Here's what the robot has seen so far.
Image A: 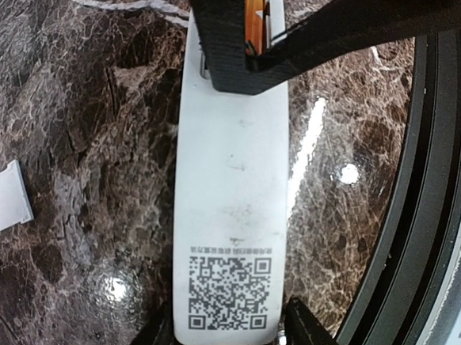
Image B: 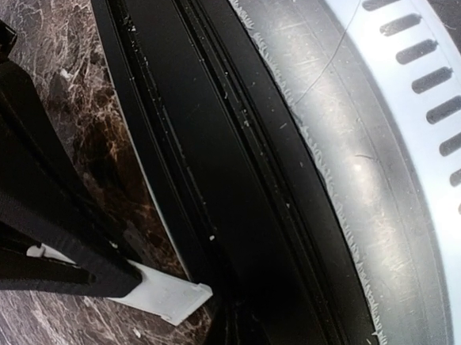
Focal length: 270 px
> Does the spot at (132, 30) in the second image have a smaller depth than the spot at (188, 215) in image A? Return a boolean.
false
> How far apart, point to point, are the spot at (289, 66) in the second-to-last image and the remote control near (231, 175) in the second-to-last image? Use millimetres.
35 millimetres
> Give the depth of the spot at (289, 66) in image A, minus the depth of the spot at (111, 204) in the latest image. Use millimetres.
-44 millimetres
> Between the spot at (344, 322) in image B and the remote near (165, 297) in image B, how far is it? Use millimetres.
66 millimetres
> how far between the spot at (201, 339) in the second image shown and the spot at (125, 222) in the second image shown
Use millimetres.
59 millimetres
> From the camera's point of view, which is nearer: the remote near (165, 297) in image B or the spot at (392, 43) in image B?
the spot at (392, 43) in image B
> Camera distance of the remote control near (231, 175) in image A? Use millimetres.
81 millimetres
